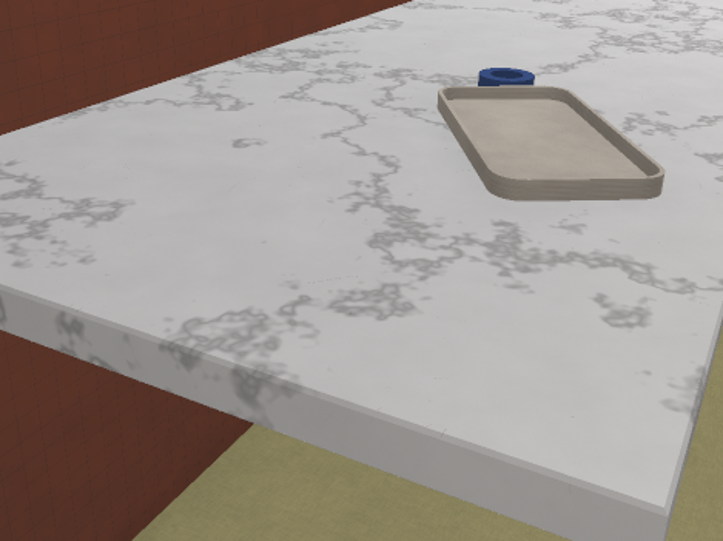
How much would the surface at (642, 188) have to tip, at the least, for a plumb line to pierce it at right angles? 90 deg
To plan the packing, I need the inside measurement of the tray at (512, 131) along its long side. 237 mm
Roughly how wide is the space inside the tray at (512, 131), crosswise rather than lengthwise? 119 mm
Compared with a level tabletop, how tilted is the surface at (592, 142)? 0 deg
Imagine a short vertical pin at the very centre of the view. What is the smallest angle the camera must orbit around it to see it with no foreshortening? 27 deg
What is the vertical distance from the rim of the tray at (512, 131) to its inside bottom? 12 mm
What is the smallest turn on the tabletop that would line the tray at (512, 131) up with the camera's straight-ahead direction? 6 deg
